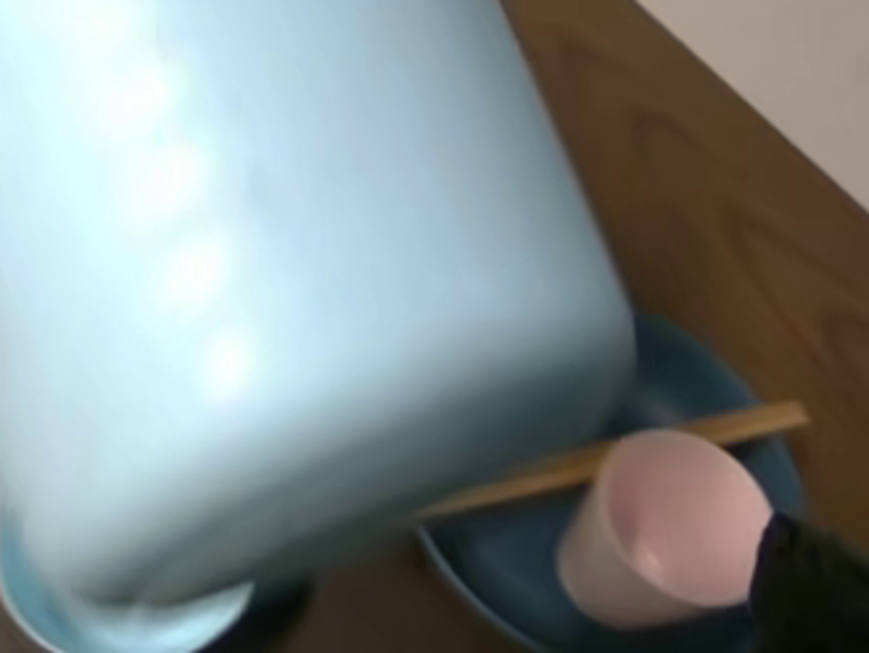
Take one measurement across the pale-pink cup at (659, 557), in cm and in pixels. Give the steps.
Physical span ≈ 9.2 cm
Edge pixels: (622, 628), (718, 448)
Span in the image = √((718 - 622)² + (628 - 448)²) = 204 px
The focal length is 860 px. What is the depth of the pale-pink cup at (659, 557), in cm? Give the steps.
Depth = focal length · physical span / span in the image = 860 · 9.2 / 204 = 38.8 cm
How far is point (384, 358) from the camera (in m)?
0.069
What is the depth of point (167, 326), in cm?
7.0
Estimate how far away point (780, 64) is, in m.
0.646
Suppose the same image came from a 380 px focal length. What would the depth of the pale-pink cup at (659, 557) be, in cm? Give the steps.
Depth = focal length · physical span / span in the image = 380 · 9.2 / 204 = 17.1 cm
